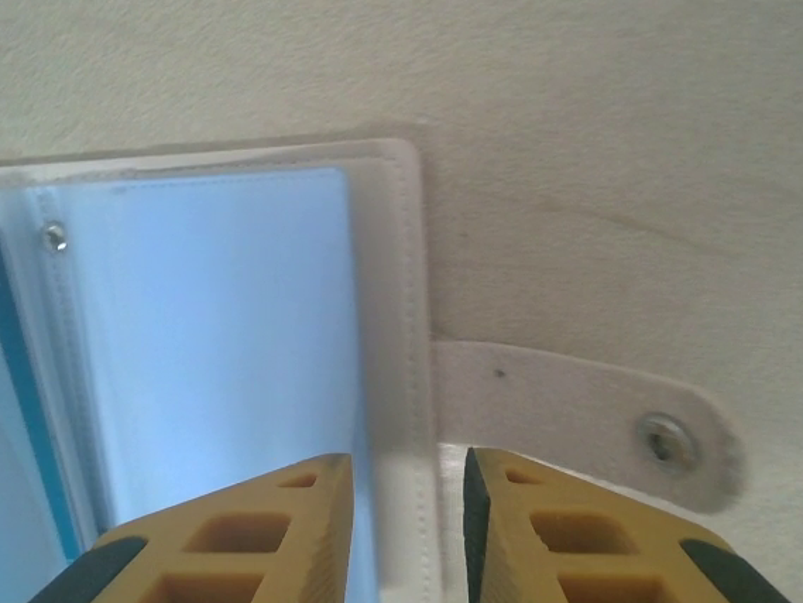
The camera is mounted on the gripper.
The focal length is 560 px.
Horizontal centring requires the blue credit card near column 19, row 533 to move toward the right.
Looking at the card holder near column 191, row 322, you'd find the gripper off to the right in this shot.
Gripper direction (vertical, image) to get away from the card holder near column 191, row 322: down.
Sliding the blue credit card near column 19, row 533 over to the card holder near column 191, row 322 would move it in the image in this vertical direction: up.
